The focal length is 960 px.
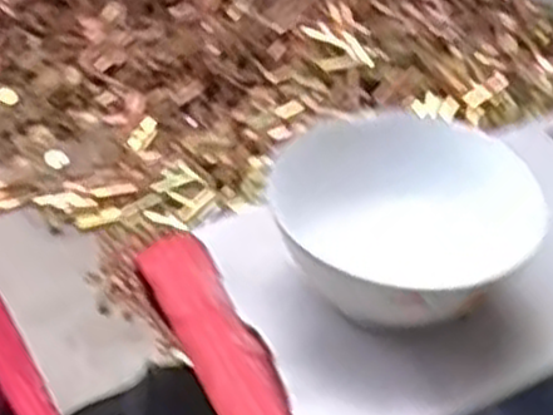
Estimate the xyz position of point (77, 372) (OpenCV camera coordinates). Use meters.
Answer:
(-0.166, 0.137, 0.791)

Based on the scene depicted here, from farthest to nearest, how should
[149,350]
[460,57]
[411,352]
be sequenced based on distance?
1. [460,57]
2. [149,350]
3. [411,352]

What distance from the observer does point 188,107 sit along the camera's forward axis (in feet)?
3.535

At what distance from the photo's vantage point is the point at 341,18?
99.4cm

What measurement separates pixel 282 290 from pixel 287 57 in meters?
0.497

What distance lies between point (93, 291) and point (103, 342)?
6.9 centimetres

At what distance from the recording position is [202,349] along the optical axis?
54.3 cm

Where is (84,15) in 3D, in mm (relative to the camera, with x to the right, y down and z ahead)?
(-240, -239, 1212)

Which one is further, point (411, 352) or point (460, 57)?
point (460, 57)

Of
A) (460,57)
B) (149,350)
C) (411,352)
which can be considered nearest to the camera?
(411,352)

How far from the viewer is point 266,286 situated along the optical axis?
55.6cm

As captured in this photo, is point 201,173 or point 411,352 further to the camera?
point 201,173

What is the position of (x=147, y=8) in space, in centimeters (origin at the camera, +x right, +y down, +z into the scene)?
(-15.8, -24.2, 118.8)

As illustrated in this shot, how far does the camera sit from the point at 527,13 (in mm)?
1249

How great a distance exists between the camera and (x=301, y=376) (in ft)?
1.644

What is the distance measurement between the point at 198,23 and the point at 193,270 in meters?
0.601

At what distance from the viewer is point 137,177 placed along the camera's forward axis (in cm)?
100.3

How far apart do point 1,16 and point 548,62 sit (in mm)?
683

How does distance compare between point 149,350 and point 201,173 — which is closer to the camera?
point 149,350

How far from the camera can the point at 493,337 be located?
53.3 cm

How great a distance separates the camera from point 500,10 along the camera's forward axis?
1237 millimetres

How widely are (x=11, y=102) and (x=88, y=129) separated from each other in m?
0.105

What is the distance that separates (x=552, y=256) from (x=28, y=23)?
0.833 metres
